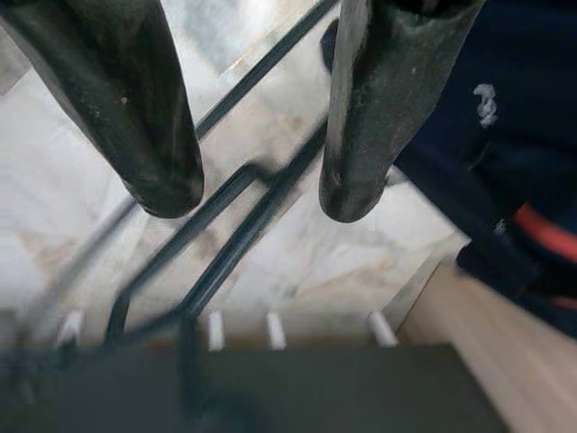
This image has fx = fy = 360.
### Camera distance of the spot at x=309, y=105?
About 834 mm.

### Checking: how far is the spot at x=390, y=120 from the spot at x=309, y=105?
About 806 mm.

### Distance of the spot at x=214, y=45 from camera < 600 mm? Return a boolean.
False

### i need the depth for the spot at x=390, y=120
About 62 mm.

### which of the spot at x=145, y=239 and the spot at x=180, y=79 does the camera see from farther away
The spot at x=145, y=239.

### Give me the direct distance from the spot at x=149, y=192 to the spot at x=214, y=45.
About 731 mm.

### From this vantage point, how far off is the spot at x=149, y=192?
About 85 mm.

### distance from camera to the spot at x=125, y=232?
About 900 mm.

